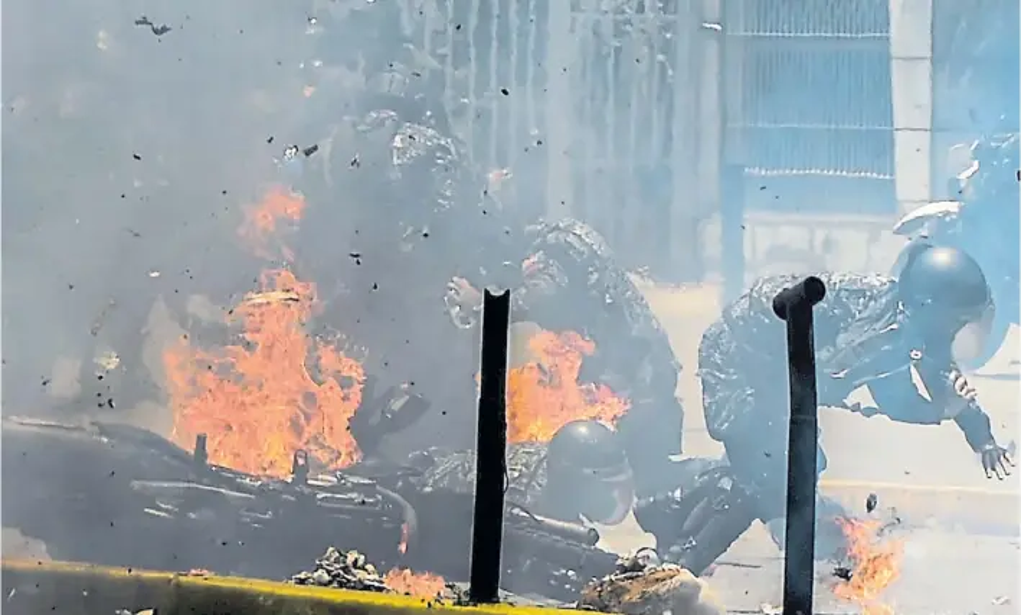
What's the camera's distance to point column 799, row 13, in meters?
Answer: That's 4.33 meters.
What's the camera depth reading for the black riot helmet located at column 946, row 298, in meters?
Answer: Around 4.26 meters.
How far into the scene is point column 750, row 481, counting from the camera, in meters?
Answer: That's 4.25 meters.
